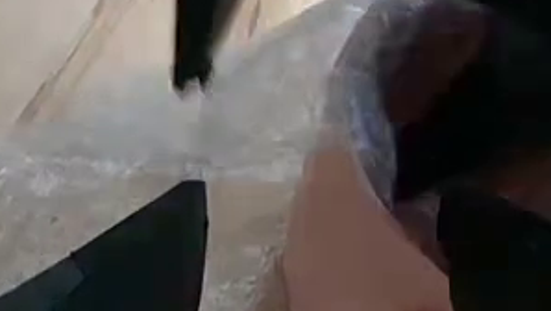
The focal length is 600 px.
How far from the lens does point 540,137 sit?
0.381 ft

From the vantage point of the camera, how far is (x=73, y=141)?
19.7 cm

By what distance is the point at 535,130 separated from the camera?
0.378ft

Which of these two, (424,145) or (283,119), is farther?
(283,119)

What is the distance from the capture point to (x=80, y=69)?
0.688 feet

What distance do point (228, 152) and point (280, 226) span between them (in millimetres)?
31

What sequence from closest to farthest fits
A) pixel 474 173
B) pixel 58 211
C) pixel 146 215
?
pixel 146 215
pixel 474 173
pixel 58 211

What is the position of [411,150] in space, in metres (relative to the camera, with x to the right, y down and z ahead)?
(0.030, -0.001, 0.134)

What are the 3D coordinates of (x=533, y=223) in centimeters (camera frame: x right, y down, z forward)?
(3.8, 1.0, 8.8)

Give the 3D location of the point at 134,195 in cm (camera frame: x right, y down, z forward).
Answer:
(-4.5, 1.2, 19.1)

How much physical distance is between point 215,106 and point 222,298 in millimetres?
67

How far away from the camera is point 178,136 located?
20.4 centimetres

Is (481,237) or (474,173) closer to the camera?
(481,237)

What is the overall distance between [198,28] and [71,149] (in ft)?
0.254

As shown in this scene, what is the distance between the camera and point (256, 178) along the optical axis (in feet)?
0.659

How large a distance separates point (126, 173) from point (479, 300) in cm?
12.9

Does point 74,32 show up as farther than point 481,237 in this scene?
Yes

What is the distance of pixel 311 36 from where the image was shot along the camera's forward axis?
23.3 centimetres

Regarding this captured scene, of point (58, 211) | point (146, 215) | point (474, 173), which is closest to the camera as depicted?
point (146, 215)

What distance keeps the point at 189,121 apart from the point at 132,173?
2.7 cm

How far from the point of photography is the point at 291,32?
23.2 centimetres

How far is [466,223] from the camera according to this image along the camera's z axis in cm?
9.7

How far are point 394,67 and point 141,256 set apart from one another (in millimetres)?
80
